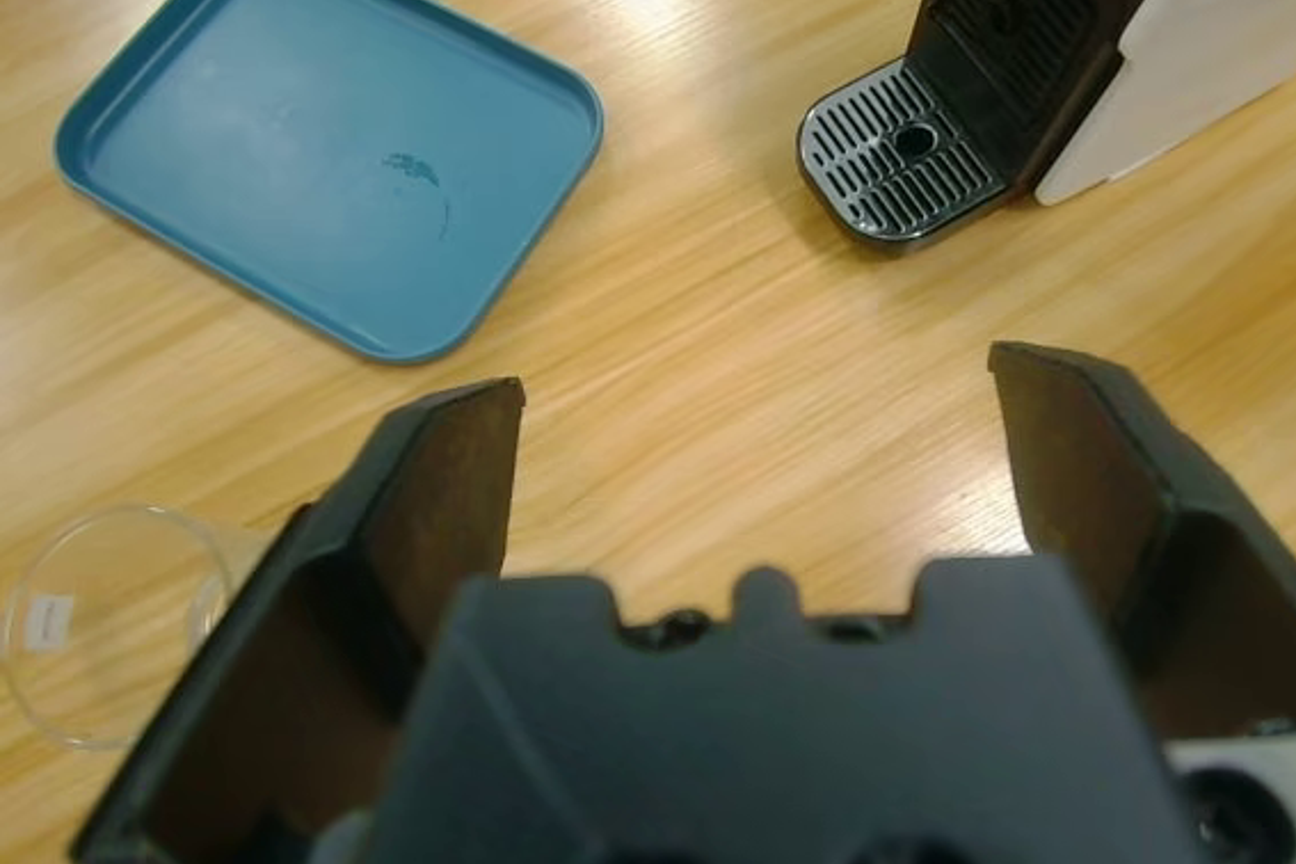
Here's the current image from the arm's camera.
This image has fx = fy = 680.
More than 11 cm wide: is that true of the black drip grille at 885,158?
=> No
